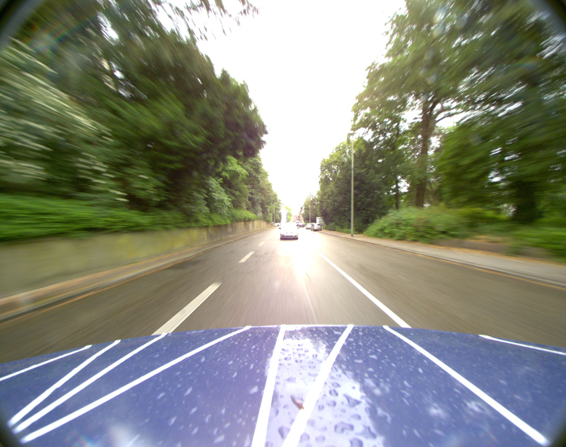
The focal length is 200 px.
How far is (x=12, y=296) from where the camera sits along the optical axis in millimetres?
4468

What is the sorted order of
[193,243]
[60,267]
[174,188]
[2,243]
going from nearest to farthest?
[2,243] < [60,267] < [174,188] < [193,243]

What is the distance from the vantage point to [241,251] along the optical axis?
39.3 feet

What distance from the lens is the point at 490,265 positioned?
664cm

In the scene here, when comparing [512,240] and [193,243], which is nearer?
[512,240]

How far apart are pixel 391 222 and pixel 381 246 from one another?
13.8 feet

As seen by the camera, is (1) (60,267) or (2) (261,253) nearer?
(1) (60,267)

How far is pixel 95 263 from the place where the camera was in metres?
6.43

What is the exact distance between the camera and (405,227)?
45.6 ft

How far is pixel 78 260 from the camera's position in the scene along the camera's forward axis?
5.93 metres

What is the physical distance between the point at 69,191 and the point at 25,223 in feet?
7.08

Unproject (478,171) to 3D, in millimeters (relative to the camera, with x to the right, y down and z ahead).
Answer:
(7861, -2183, 8031)

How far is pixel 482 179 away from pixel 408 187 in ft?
44.0

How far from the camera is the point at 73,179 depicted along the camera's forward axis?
6.49 meters

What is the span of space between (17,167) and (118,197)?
2.47 metres

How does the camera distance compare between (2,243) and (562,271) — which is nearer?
(2,243)

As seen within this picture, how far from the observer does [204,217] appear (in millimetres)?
14994

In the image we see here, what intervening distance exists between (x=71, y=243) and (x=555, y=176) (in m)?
15.9

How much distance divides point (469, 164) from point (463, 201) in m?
3.10

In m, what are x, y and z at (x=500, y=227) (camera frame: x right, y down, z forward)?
(9.26, 0.07, 8.50)

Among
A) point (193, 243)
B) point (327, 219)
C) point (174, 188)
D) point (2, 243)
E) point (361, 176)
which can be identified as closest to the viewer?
point (2, 243)

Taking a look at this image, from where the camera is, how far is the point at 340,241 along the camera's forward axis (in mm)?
17441

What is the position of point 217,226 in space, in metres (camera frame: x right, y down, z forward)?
(-5.93, 0.02, 17.61)
